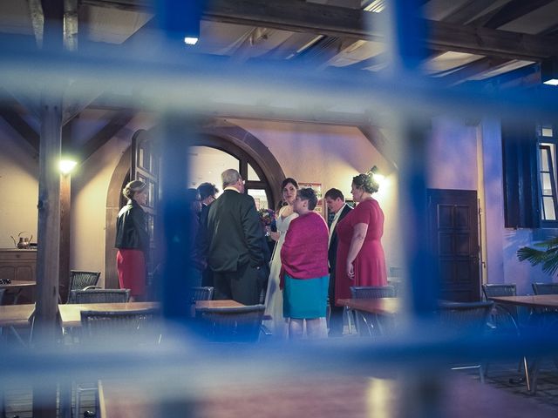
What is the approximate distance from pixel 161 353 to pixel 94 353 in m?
0.04

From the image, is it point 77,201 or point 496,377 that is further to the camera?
point 77,201

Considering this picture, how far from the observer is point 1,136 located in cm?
723

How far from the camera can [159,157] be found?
1.45 feet

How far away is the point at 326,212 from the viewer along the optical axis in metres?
8.44

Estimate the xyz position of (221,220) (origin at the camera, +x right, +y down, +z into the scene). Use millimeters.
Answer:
(-312, 64, 3107)

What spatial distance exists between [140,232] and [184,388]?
12.9 feet

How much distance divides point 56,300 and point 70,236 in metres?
3.87

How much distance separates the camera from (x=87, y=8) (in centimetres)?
533

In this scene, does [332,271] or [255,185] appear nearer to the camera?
[332,271]

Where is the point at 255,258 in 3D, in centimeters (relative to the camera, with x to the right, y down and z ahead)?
(-16, 34, 389)

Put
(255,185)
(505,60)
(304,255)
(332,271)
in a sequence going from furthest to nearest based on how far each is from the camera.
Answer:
(255,185), (505,60), (332,271), (304,255)

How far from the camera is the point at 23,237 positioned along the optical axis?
23.7 feet

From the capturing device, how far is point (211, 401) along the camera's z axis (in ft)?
3.27

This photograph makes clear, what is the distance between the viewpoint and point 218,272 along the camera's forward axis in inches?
161

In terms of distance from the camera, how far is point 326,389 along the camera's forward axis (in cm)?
106

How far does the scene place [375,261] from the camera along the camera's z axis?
4457 millimetres

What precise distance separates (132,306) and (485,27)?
13.8 feet

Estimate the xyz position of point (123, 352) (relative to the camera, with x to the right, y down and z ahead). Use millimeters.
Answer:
(-104, 96, 380)

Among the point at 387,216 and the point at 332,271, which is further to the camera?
the point at 387,216

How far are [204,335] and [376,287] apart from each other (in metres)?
3.80

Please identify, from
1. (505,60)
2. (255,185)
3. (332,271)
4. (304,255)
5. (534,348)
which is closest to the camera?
(534,348)

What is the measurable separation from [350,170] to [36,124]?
4487mm
